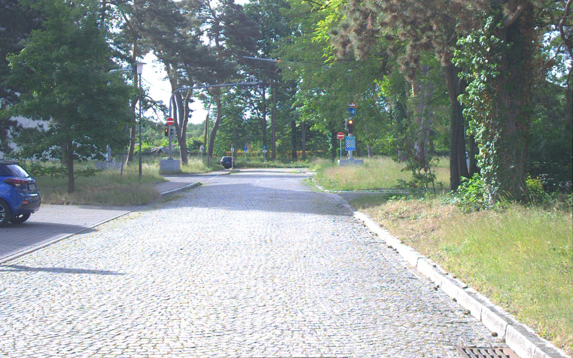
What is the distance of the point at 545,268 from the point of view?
1094 cm

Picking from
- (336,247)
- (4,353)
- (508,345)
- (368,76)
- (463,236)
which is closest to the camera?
(4,353)

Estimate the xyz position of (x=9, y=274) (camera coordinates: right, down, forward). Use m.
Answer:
(-3.59, 1.29, 13.36)

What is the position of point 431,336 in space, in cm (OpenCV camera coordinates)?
(128, 139, 886)

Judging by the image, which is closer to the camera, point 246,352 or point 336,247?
point 246,352

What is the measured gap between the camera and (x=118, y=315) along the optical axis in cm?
976

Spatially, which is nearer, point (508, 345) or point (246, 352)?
point (246, 352)

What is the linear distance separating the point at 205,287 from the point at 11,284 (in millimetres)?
2477

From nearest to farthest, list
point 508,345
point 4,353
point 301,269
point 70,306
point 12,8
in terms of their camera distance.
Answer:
point 4,353, point 508,345, point 70,306, point 301,269, point 12,8

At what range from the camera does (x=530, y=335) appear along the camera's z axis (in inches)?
324

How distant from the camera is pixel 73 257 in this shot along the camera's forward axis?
50.3ft

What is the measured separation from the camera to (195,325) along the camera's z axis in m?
8.95

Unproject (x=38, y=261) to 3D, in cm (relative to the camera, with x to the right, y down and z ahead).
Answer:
(-364, 126, 1515)

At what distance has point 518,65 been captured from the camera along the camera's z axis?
19.3 meters

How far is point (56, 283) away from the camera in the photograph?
1224 cm

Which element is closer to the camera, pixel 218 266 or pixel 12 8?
pixel 218 266

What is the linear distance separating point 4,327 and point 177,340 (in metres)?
1.91

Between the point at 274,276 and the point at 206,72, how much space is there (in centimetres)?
6799

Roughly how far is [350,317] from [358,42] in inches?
557

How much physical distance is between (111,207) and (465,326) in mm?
21774

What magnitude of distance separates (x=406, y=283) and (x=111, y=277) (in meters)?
3.61

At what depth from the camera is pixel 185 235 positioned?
742 inches

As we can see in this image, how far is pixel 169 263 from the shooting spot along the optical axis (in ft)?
46.0
